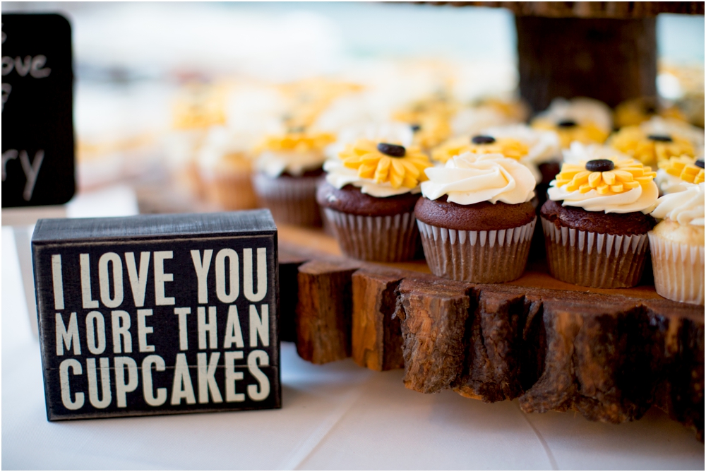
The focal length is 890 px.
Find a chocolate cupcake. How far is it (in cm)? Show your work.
Position in the image: (599, 222)
Endpoints: (584, 285), (616, 158)
Apparent size = √((616 - 584)² + (285 - 158)²) = 131 px
Actual size ≈ 7.0 cm
Depth = focal length × actual size / apparent size = 890 × 7.0 / 131 = 47.6 cm
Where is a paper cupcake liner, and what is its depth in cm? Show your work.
Position in the image: (476, 253)
Endpoints: (424, 251), (527, 253)
Apparent size = √((527 - 424)² + (253 - 251)²) = 103 px
Actual size ≈ 5.6 cm
Depth = focal length × actual size / apparent size = 890 × 5.6 / 103 = 48.4 cm
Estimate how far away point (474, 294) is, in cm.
47.2
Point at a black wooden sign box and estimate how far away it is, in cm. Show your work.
Position in the image: (157, 314)
Endpoints: (40, 318), (275, 309)
Apparent size = √((275 - 40)² + (318 - 309)²) = 235 px
Actual size ≈ 12.4 cm
Depth = focal length × actual size / apparent size = 890 × 12.4 / 235 = 47.0 cm
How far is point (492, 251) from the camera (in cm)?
48.0
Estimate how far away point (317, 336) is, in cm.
51.3
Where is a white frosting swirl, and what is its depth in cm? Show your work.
Position in the image: (479, 179)
Endpoints: (421, 182), (533, 181)
Apparent size = √((533 - 421)² + (182 - 181)²) = 112 px
Actual size ≈ 6.0 cm
Depth = focal length × actual size / apparent size = 890 × 6.0 / 112 = 47.7 cm
